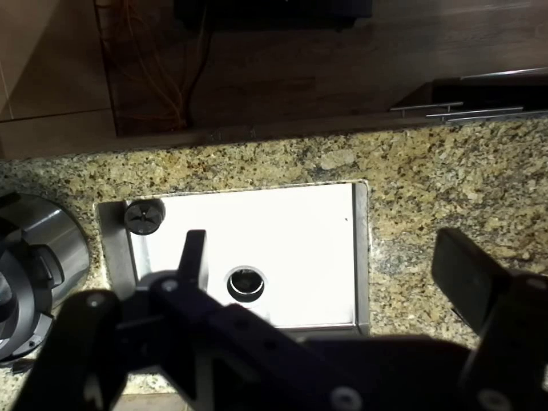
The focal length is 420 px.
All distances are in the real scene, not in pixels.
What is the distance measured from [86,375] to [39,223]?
0.678 meters

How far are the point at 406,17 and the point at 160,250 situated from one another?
116.4cm

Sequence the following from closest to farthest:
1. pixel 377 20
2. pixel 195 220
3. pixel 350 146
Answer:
pixel 350 146 → pixel 195 220 → pixel 377 20

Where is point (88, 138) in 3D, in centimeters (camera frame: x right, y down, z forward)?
(-57.1, -20.5, 125.5)

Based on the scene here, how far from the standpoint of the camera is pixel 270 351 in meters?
0.084

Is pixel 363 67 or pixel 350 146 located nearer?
pixel 350 146

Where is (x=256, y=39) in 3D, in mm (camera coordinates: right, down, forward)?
(-66, -595, 1501)

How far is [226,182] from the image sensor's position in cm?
77.4

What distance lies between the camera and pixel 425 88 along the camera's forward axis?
1.544m

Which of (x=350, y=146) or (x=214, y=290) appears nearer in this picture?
(x=350, y=146)

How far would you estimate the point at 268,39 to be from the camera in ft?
4.929

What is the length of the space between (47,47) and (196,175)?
0.646m

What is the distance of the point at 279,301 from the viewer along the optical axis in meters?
1.030

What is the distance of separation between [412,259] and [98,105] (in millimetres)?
1100

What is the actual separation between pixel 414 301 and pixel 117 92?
1246 millimetres

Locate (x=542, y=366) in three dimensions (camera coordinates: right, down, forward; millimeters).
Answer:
(51, 30, 83)

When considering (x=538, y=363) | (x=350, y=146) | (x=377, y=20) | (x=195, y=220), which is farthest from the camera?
(x=377, y=20)

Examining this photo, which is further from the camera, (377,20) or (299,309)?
(377,20)

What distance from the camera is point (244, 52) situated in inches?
59.52

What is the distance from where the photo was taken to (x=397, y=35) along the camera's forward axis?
1.499 meters

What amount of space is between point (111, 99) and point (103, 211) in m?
0.820

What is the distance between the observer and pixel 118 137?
1.500 metres

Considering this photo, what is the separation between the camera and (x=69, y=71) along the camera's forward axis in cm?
117.0
